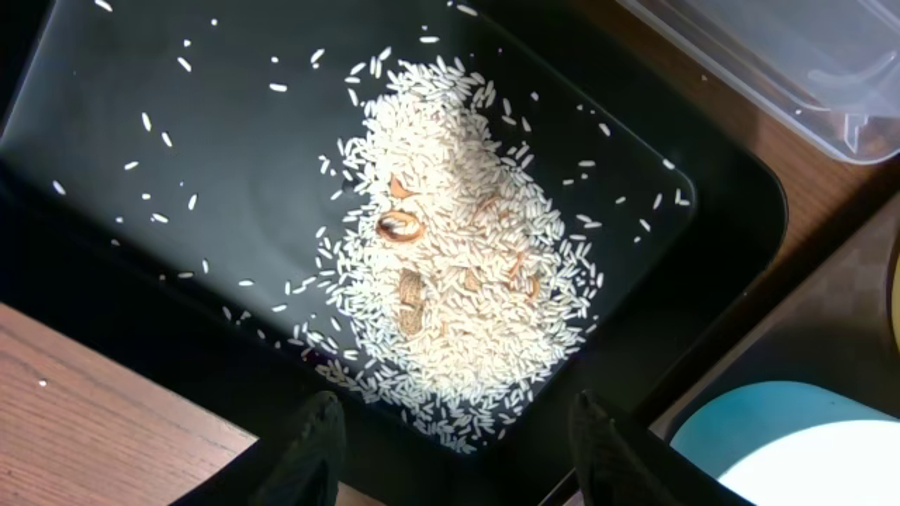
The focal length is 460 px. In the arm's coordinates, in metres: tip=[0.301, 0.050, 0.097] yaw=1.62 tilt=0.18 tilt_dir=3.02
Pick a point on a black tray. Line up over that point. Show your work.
Black tray: at (76, 114)
Where the gripper would land: (444, 268)
Gap right in the picture ≈ -0.143 m
Gap up in the picture ≈ 0.060 m
Picture right, in the arm's axes = (cos(yaw), sin(yaw)) = (cos(1.62), sin(1.62)) = (-0.049, 0.999)
Picture up, in the arm's axes = (-sin(yaw), cos(yaw)) = (-0.999, -0.049)
Move = gap right × picture right + gap up × picture up = -0.143 × (-0.049, 0.999) + 0.060 × (-0.999, -0.049) = (-0.053, -0.146) m
New position = tip + move = (0.301, 0.050) + (-0.053, -0.146) = (0.248, -0.096) m
Length of the move = √((-0.053)² + (-0.146)²) = 0.155 m
Lined up before the move (within 0.02 m)? 0.155 ≥ 0.02, so no
